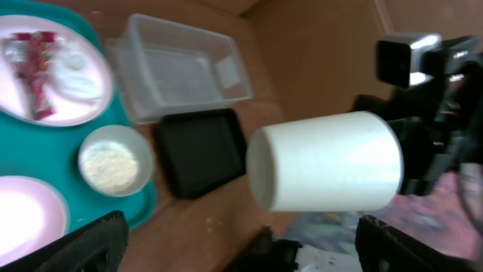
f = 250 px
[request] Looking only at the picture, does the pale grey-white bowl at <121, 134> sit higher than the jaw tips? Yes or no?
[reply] Yes.
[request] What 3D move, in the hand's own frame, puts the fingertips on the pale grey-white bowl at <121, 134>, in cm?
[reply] You'd move 22 centimeters left, 12 centimeters down and 32 centimeters forward.
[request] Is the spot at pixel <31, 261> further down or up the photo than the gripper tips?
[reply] In the photo, the spot at pixel <31, 261> appears further down.
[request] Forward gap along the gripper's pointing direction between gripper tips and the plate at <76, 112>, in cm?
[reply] 32 centimeters or so.
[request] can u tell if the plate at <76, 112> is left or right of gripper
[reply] Left, I think.
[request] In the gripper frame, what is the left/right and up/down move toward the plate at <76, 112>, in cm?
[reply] The in-plane displacement from the gripper axis to the plate at <76, 112> amounts to 28 centimeters left and 7 centimeters down.
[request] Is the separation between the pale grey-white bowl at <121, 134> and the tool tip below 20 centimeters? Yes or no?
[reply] No.
